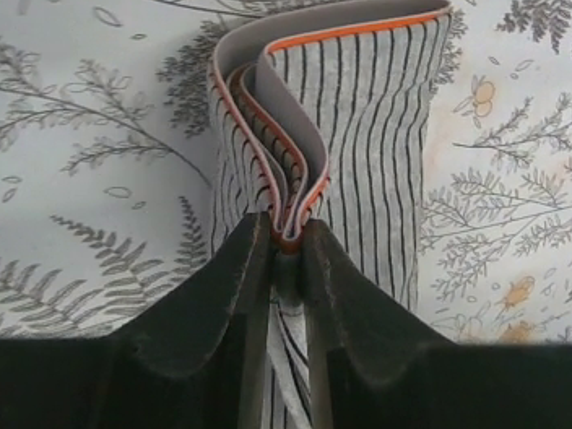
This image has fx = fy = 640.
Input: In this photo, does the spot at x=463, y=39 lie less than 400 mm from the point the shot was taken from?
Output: Yes.
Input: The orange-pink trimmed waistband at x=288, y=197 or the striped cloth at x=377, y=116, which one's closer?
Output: The orange-pink trimmed waistband.
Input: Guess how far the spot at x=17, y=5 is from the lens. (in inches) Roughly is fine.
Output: 7 in.
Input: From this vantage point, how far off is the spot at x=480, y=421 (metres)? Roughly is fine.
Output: 0.03 m.
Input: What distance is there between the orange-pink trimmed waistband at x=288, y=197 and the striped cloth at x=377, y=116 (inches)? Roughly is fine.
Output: 4 in.
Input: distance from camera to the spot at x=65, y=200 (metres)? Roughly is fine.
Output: 0.21 m.
